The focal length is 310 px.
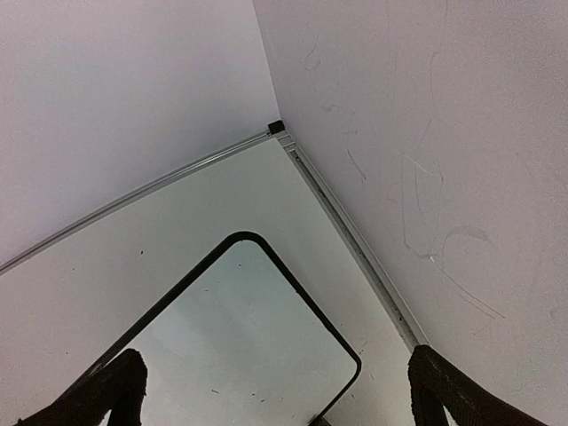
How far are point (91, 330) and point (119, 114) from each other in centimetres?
38.2

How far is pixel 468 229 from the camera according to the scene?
0.630 feet

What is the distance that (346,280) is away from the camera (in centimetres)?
37.9

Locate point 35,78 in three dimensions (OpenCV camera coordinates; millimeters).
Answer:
(-414, -233, 375)

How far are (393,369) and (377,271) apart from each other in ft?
0.418

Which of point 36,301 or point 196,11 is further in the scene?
point 36,301

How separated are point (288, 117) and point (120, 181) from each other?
377 millimetres

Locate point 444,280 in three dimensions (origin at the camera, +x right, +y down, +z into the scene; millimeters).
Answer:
(148, 58, 239)

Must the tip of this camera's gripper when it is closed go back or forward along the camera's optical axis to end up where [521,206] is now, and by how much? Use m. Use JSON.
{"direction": "forward", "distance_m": 0.041}

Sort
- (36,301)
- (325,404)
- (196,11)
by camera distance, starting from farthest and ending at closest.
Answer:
(36,301) > (196,11) > (325,404)

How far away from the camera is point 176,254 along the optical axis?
464mm

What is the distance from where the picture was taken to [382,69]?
0.221 meters

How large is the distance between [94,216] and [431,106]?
2.151 feet

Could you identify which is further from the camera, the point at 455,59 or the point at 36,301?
the point at 36,301

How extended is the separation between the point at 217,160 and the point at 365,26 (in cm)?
44.5

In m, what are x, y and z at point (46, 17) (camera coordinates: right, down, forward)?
(-0.365, -0.311, 0.316)

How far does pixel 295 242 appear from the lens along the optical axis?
1.415 feet

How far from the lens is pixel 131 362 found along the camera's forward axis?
0.086m

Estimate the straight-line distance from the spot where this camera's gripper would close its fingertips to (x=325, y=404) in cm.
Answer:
25.5

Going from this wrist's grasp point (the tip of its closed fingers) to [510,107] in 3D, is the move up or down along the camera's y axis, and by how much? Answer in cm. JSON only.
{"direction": "up", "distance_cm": 10.5}

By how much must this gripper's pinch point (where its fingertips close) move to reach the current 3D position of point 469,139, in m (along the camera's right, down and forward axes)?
(0.117, -0.097, 0.067)

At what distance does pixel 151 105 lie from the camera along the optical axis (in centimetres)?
51.1

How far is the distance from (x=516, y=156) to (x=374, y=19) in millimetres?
148

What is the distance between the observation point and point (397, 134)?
245 mm

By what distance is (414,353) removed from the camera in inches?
3.63

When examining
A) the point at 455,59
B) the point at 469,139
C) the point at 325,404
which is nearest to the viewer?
the point at 455,59

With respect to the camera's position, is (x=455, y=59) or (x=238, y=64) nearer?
(x=455, y=59)
